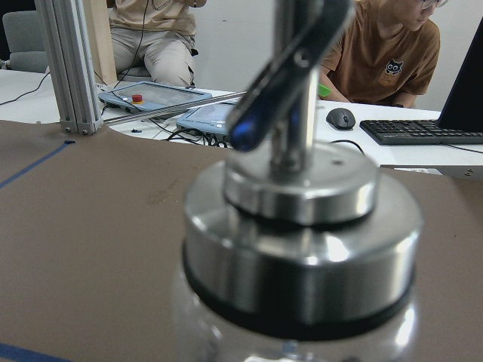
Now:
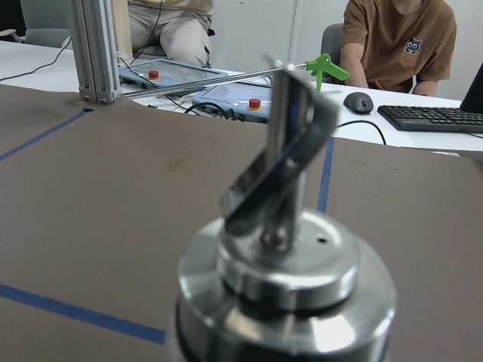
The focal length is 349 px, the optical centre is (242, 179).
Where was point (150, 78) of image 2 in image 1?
[134, 102]
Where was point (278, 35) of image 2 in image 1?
[261, 50]
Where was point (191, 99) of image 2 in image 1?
[175, 121]
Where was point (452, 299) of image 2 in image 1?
[431, 327]
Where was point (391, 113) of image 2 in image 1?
[372, 128]
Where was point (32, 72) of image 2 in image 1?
[16, 99]
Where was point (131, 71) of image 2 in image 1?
[115, 95]
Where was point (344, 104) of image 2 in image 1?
[327, 120]
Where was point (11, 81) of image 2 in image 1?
out of view
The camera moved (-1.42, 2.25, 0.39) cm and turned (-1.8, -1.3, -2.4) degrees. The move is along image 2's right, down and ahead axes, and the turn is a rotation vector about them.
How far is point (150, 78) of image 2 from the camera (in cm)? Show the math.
Match in image 1: (134, 102)
Lens distortion: small
With the camera's turn undone = (134, 102) rotated by (1.8, 1.3, 2.4) degrees = (145, 87)
Shift in y = 87 − 78 = 9 px, too small to triangulate
Depth ≈ 98.2 cm
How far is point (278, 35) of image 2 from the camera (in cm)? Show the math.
Match in image 1: (261, 50)
Lens distortion: small
With the camera's turn undone = (261, 50) rotated by (1.8, 1.3, 2.4) degrees = (275, 38)
Shift in x = 275 − 278 = -3 px, too small to triangulate
Depth ≈ 226.4 cm
